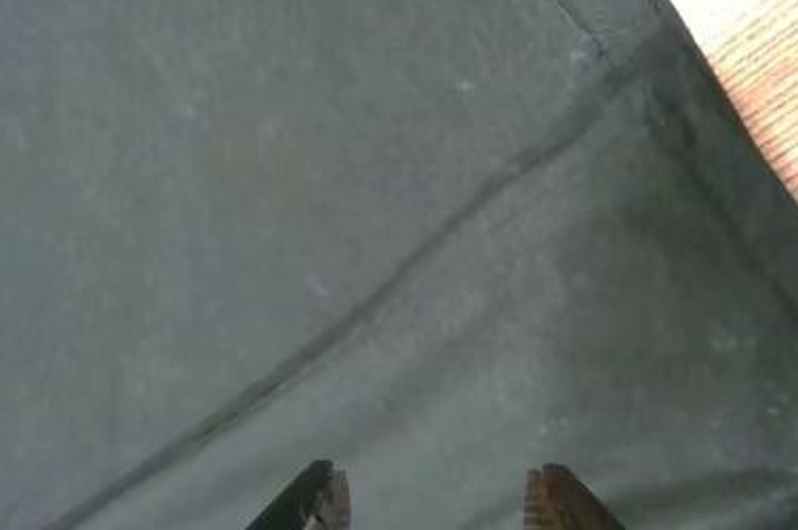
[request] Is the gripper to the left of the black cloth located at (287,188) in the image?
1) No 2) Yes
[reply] 1
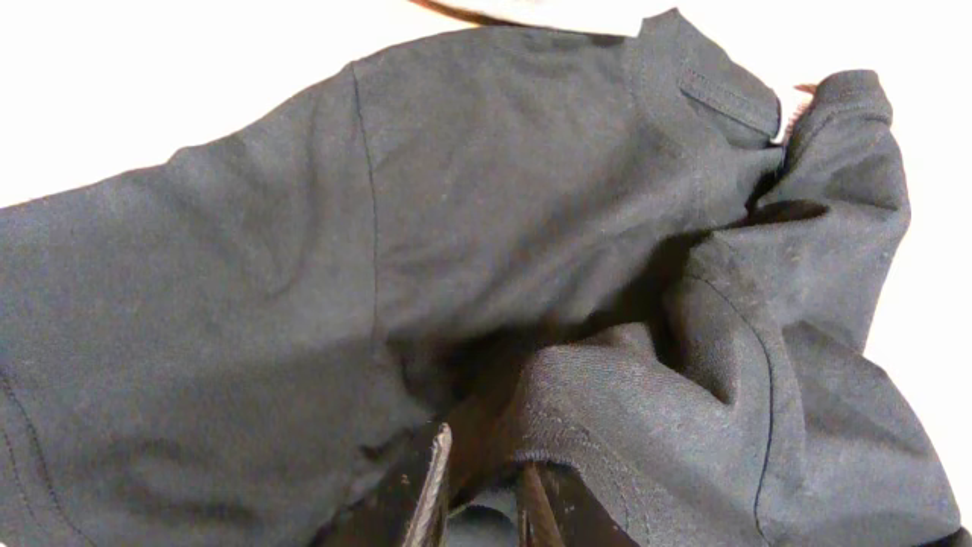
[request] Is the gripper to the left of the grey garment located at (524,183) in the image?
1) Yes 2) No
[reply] 1
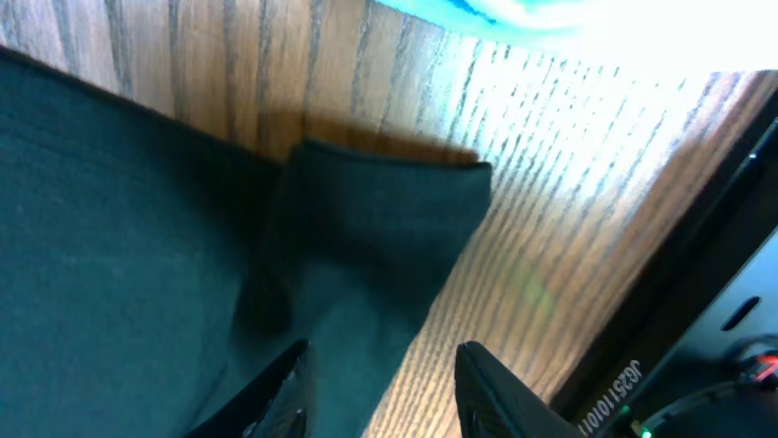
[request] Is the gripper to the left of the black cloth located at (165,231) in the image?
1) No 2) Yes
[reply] 1
